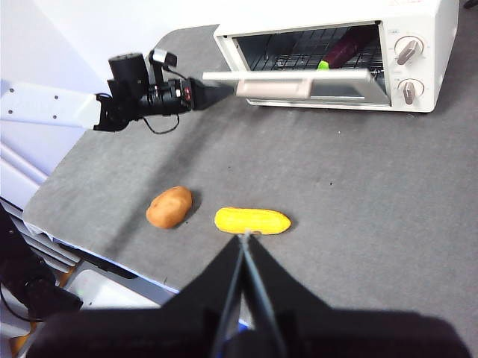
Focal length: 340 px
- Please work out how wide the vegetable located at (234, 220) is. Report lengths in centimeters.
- approx. 3.6 centimeters
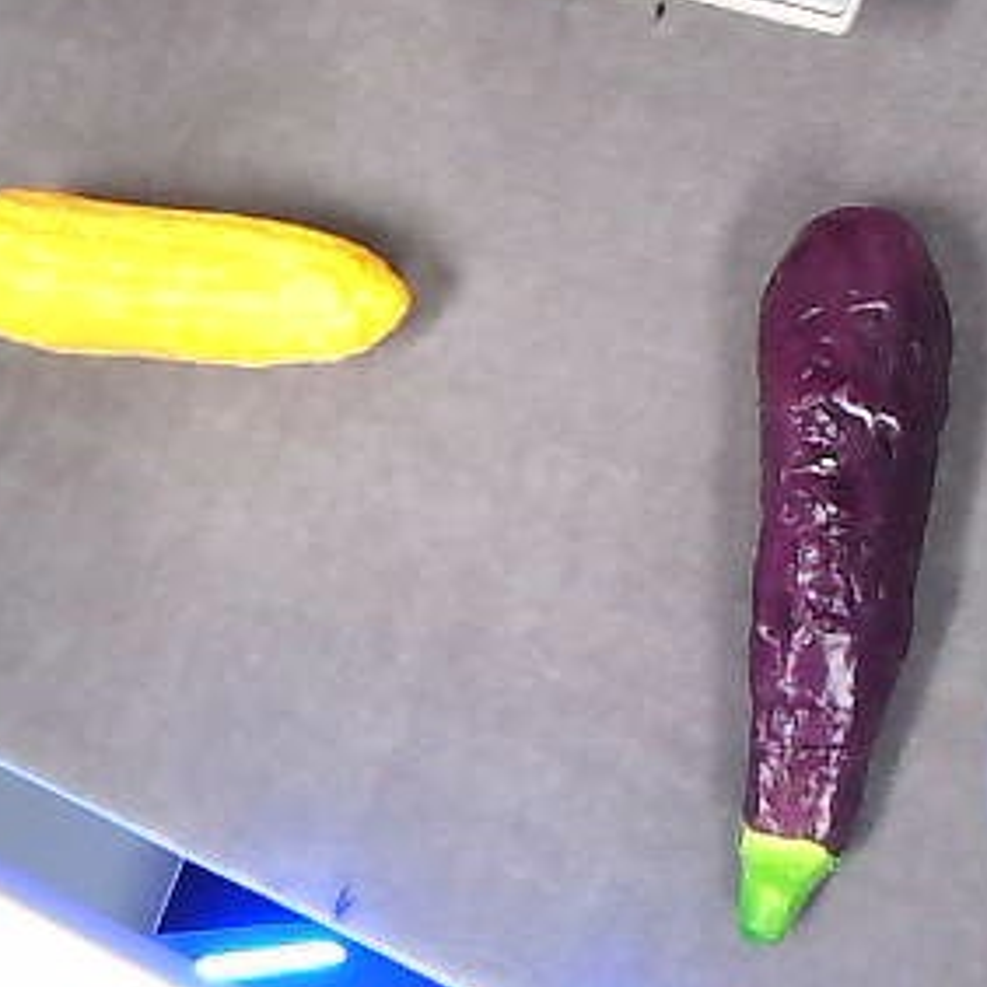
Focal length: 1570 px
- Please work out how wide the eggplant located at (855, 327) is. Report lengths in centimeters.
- approx. 3.5 centimeters
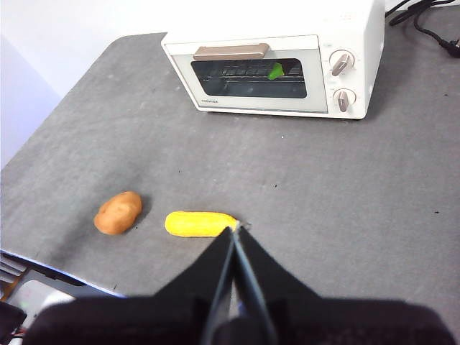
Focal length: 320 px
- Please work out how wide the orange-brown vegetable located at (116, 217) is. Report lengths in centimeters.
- approx. 6.3 centimeters
